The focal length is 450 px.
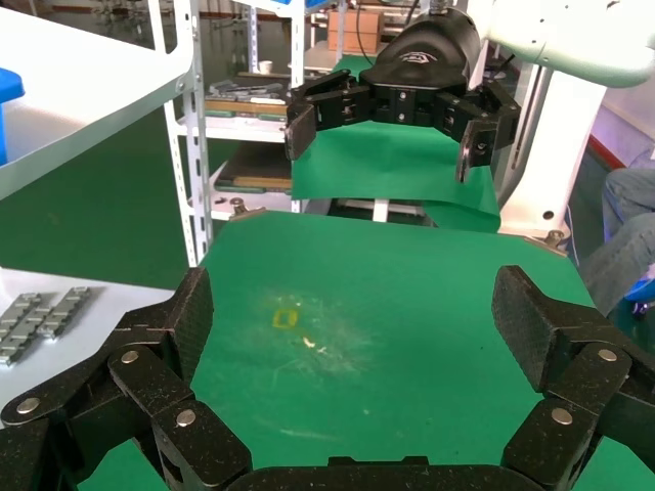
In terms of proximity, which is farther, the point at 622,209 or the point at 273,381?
the point at 622,209

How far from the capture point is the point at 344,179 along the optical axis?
155.9cm

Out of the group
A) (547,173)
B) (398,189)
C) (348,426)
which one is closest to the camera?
(348,426)

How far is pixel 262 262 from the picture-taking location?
2.379 ft

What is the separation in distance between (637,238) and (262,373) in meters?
1.741

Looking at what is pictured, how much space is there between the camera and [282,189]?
2.050 m

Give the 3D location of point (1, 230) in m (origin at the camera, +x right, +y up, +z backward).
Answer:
(-1.796, 0.082, -2.403)

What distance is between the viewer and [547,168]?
6.867ft

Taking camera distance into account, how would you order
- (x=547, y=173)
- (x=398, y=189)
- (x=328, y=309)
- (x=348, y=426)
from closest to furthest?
(x=348, y=426), (x=328, y=309), (x=398, y=189), (x=547, y=173)

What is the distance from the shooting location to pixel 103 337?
747 mm

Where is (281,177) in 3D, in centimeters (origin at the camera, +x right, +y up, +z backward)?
(-21.6, 32.0, -210.4)

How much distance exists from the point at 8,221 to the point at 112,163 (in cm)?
87.5

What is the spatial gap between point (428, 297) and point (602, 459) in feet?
0.961

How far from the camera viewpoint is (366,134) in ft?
4.814

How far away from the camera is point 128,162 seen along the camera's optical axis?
3.220 meters

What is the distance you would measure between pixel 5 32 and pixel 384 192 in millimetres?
1170

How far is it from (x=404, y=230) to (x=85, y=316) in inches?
23.64

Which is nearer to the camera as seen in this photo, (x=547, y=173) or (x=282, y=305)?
(x=282, y=305)

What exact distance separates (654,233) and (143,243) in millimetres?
2312

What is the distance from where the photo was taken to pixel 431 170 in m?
1.496

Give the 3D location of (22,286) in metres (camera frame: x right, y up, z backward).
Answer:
(-0.591, -0.080, -0.844)

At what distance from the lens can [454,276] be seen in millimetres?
728

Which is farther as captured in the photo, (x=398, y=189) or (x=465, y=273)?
(x=398, y=189)
